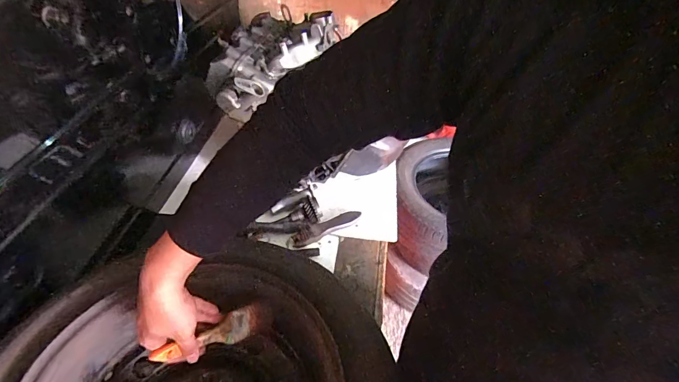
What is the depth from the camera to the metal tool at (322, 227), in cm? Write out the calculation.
Edge pixels: (292, 241), (361, 214)
Actual size parallel to the image plane: about 17.5 cm
Size in the image = sqrt((361 - 292)^2 + (241 - 214)^2) = 74 px
Focal length: about 380 px
Distance = focal length * actual size / size in the image = 380 * 17.5 / 74 = 89.9 cm
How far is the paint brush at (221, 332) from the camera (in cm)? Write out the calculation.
Edge pixels: (154, 362), (268, 306)
Actual size parallel to the image plane: about 17.2 cm
Size in the image = sqrt((268 - 154)^2 + (362 - 306)^2) = 127 px
Distance = focal length * actual size / size in the image = 380 * 17.2 / 127 = 51.5 cm
